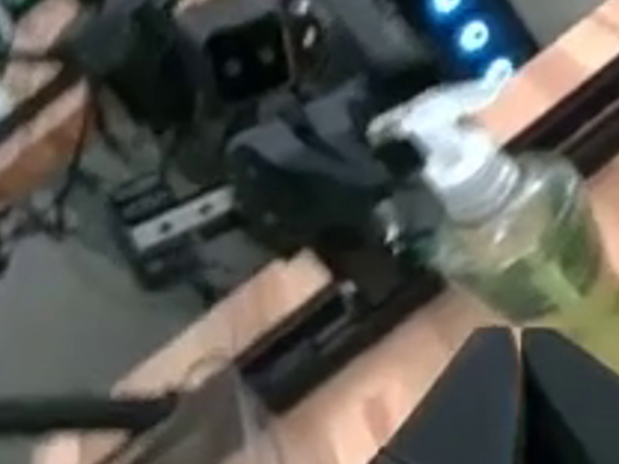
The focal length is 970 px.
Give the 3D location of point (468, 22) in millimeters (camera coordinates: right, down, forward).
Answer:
(368, -481, 2184)

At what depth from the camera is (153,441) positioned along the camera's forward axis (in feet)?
2.339

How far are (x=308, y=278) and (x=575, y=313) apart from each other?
1.397 feet

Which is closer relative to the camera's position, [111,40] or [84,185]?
[111,40]

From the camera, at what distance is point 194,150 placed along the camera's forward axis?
488mm

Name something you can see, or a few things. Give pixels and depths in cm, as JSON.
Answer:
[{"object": "table", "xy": [355, 417], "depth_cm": 63.9}]

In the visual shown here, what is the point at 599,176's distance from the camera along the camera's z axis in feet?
2.114

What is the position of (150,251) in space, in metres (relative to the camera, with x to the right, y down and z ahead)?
(-0.073, 0.009, 0.470)

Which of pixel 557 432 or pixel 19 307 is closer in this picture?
pixel 557 432

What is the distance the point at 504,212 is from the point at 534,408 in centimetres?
25.5

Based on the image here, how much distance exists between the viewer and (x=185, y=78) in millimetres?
505

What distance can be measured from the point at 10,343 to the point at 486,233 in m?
3.182

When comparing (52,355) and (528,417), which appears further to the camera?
(52,355)

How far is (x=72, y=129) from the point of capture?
1.635m

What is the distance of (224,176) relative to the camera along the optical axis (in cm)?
47.2

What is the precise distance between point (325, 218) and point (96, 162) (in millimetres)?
1280

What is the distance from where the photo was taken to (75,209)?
5.813ft

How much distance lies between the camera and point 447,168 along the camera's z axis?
33.5 cm
